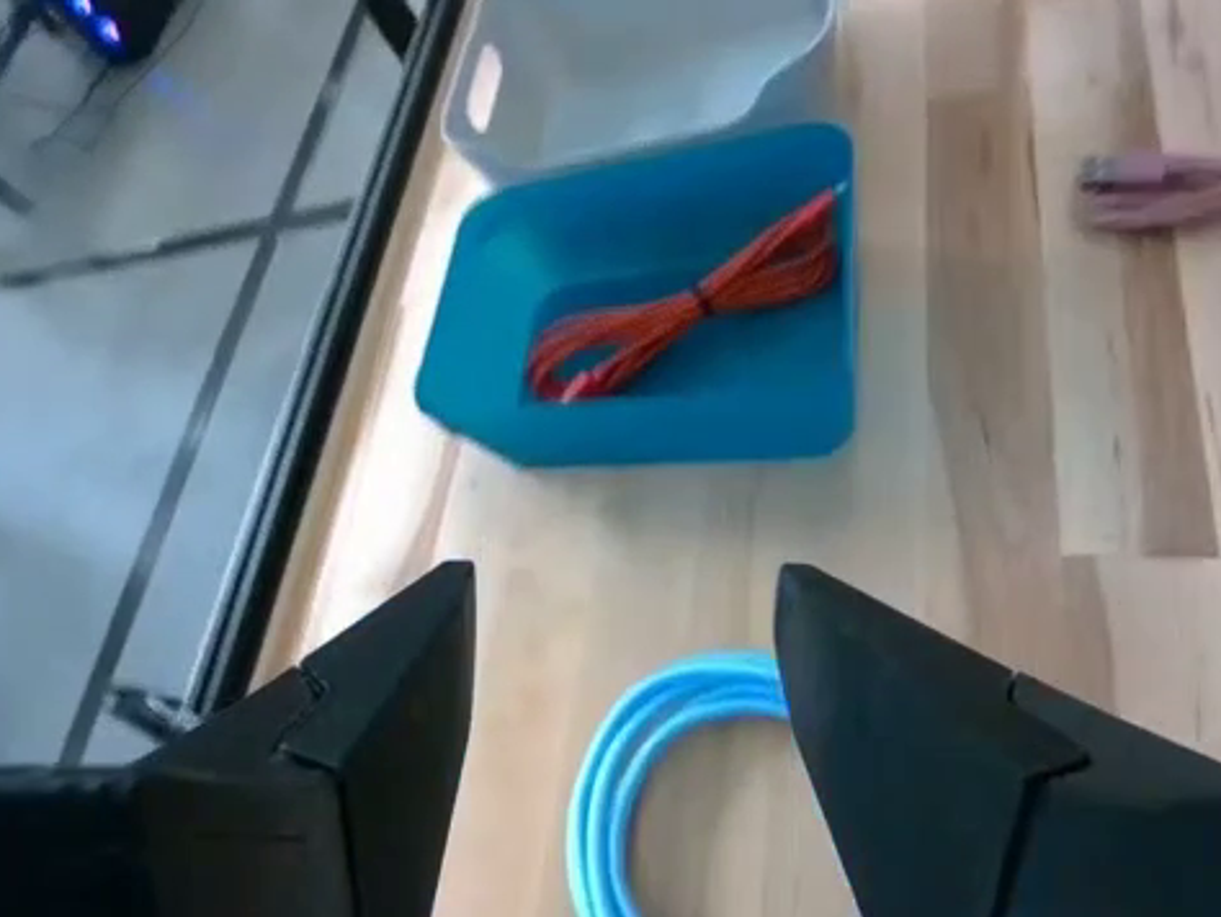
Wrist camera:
Prompt: Not the length, the width: how wide is the blue bin at (604, 235), in mm? Format: JSON
Response: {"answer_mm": 196}

Prompt: Which is closer to the camera if you compare the blue bin at (604, 235) and the white bin at (627, 75)? Format: JSON
Response: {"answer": "blue bin"}

